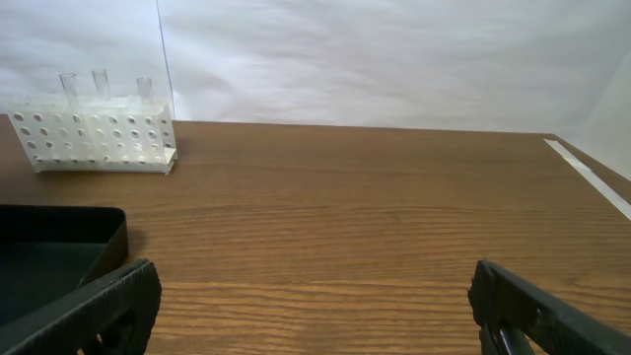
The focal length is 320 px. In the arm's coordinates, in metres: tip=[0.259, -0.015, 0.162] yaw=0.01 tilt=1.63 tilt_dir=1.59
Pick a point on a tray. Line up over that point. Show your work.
Tray: at (49, 246)
Spot straight below the gripper: below the image
Gap right in the image ≈ -0.270 m
Gap up in the image ≈ 0.154 m
Image right, in the arm's axes = (cos(yaw), sin(yaw)) = (cos(0.01), sin(0.01)) = (1.000, 0.010)
Image up, in the arm's axes = (-sin(yaw), cos(yaw)) = (-0.010, 1.000)
Move = gap right · image right + gap up · image up = -0.270 · (1.000, 0.010) + 0.154 · (-0.010, 1.000) = (-0.272, 0.151) m
Target = tip + move = (0.259, -0.015) + (-0.272, 0.151) = (-0.013, 0.136) m
Distance to move = √((-0.272)² + 0.151²) = 0.311 m
Lined up before the move (within 0.02 m)? 0.311 ≥ 0.02, so no
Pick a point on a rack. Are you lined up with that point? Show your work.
Rack: at (94, 138)
Spot straight below the gripper: below the image
Gap right in the image ≈ -0.309 m
Gap up in the image ≈ 0.301 m
Image right, in the arm's axes = (cos(yaw), sin(yaw)) = (cos(0.01), sin(0.01)) = (1.000, 0.010)
Image up, in the arm's axes = (-sin(yaw), cos(yaw)) = (-0.010, 1.000)
Move = gap right · image right + gap up · image up = -0.309 · (1.000, 0.010) + 0.301 · (-0.010, 1.000) = (-0.312, 0.298) m
Target = tip + move = (0.259, -0.015) + (-0.312, 0.298) = (-0.053, 0.283) m
Distance to move = √((-0.312)² + 0.298²) = 0.431 m
Lined up (within 0.02 m)? 0.431 ≥ 0.02, so no
